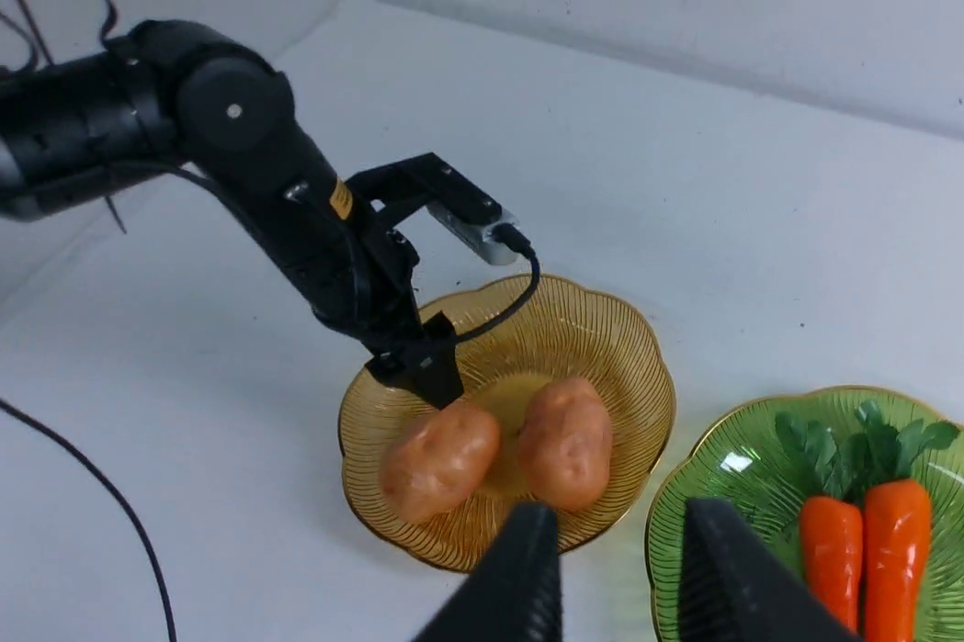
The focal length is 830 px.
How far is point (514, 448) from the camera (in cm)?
59.5
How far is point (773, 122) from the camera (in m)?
0.77
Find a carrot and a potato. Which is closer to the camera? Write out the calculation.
Carrot: at (832, 517), depth: about 47.3 cm
Potato: at (439, 457), depth: about 53.4 cm
Compare the depths: 47.3 < 53.4
Closer: carrot
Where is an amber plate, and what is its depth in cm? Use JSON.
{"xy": [578, 333], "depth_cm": 64.0}
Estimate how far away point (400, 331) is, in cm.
49.4
